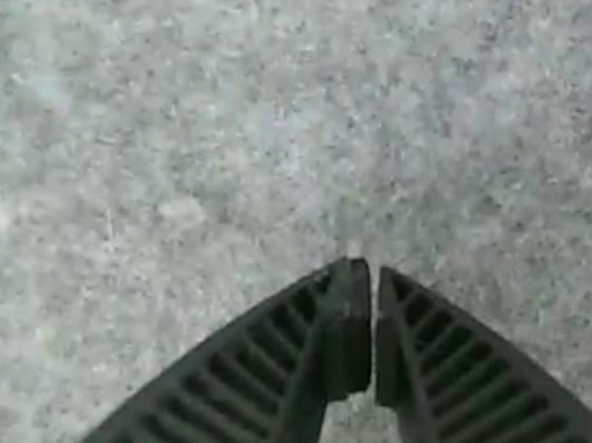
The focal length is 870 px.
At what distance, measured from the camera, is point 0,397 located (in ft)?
0.477

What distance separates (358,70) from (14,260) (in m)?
0.061

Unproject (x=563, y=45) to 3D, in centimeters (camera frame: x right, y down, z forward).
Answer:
(4.3, -2.8, 13.4)

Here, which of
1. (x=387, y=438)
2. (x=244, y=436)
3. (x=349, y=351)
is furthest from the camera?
(x=387, y=438)

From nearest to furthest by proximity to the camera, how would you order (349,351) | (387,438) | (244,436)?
(244,436) → (349,351) → (387,438)

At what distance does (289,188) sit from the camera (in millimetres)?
140

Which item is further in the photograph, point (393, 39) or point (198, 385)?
point (393, 39)

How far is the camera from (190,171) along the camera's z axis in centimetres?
14.2

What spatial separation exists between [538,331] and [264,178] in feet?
0.162

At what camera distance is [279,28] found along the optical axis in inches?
5.51

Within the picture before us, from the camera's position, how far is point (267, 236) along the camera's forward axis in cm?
14.0

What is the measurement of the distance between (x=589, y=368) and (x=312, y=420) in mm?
49

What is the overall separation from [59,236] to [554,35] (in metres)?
0.084

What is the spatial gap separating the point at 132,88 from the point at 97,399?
0.048m

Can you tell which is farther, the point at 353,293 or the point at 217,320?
the point at 217,320

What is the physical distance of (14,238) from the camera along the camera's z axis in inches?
5.72

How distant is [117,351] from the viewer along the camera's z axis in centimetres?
14.3

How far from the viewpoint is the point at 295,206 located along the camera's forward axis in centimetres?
13.9

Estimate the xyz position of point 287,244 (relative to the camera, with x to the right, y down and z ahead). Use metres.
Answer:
(-0.001, 0.004, 0.140)

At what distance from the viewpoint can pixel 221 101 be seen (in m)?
0.141

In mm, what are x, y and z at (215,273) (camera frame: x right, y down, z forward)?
(-12, 8, 141)

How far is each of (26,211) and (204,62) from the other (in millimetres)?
36

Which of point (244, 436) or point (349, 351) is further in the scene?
point (349, 351)
